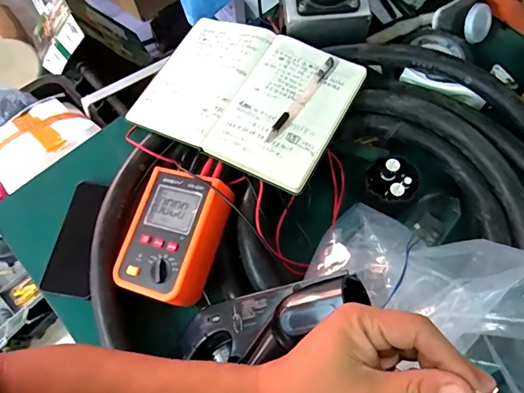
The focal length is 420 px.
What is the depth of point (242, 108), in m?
0.576
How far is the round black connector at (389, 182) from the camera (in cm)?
55.6
